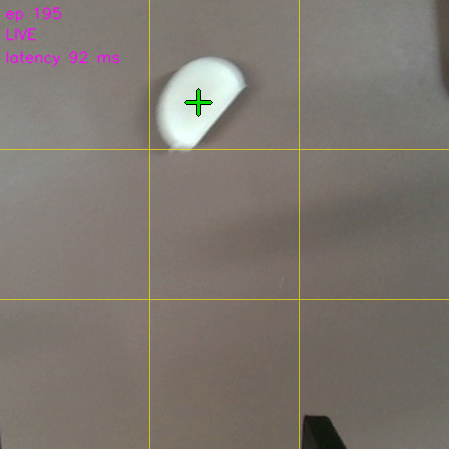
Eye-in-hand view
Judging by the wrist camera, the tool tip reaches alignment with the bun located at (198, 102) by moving up.
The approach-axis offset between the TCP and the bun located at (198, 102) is 8 in.
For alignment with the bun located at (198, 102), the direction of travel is right.
